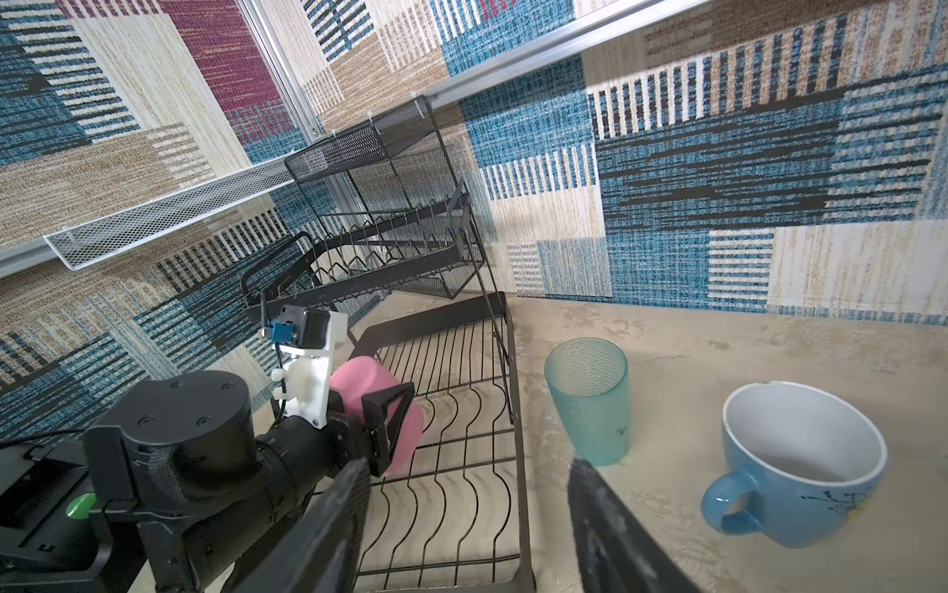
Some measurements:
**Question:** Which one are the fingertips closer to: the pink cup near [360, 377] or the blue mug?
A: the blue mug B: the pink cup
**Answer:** B: the pink cup

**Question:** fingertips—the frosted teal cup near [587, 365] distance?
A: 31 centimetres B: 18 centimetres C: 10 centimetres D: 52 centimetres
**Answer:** A: 31 centimetres

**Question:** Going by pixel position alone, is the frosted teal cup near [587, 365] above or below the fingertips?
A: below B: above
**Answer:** B: above

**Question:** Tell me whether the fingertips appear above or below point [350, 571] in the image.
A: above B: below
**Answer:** A: above

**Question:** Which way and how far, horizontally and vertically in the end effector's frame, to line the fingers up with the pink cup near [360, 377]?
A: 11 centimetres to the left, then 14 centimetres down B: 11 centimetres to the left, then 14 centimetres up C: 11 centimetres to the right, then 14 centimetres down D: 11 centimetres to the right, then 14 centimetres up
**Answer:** A: 11 centimetres to the left, then 14 centimetres down

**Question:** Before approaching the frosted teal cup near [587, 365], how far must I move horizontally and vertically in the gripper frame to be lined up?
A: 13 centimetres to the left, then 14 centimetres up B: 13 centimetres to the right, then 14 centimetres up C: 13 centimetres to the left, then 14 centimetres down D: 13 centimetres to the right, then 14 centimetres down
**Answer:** D: 13 centimetres to the right, then 14 centimetres down

